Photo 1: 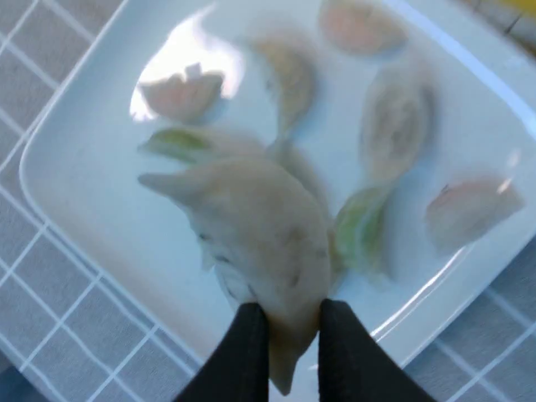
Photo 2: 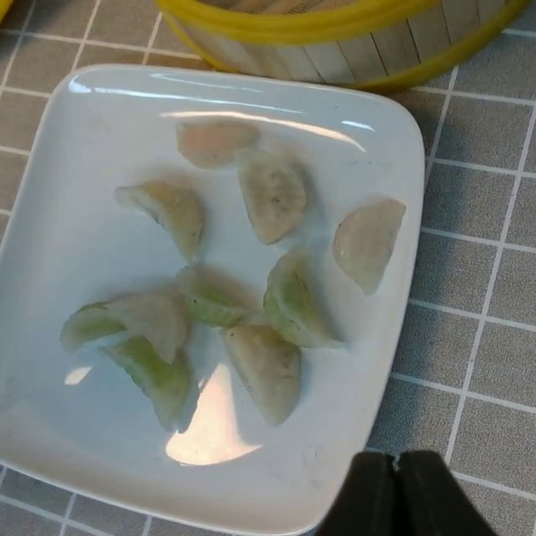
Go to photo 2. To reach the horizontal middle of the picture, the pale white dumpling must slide left.
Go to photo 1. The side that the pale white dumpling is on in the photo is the right.
